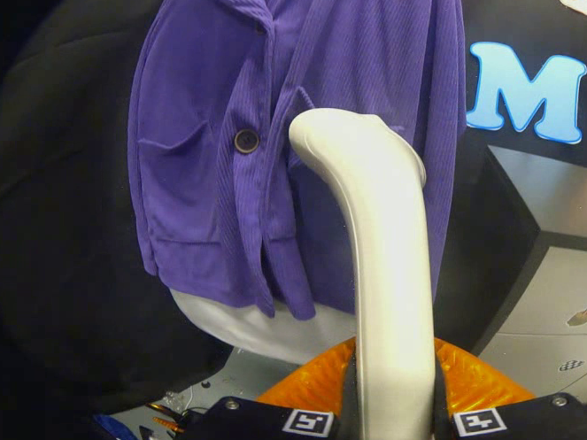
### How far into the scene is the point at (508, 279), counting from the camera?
215 millimetres

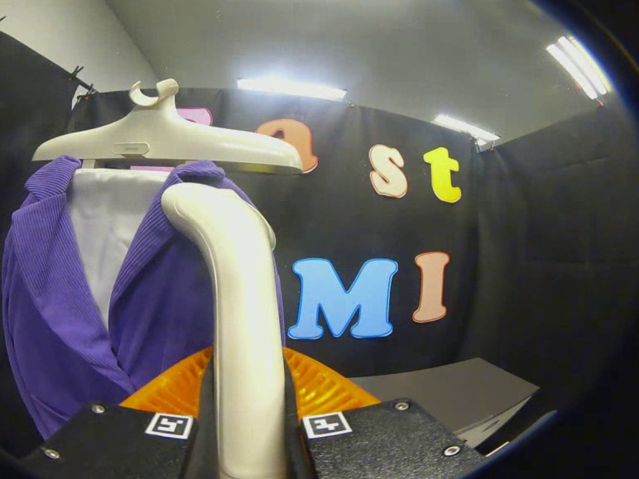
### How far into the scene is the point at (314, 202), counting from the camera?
875 millimetres

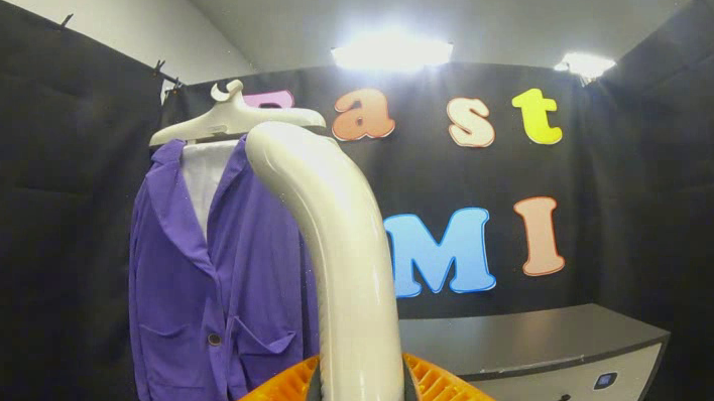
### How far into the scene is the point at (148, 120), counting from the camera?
1136 millimetres

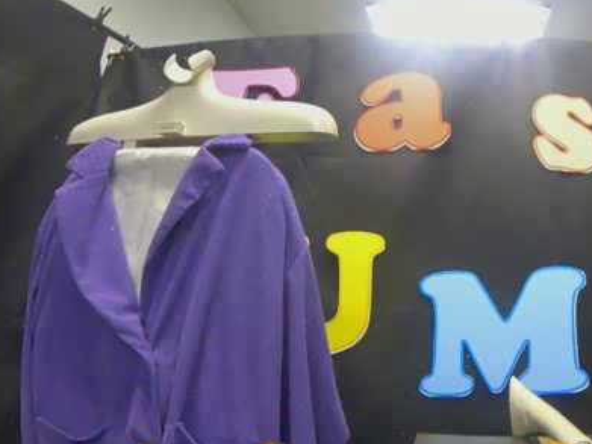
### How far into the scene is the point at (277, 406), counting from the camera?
464 millimetres

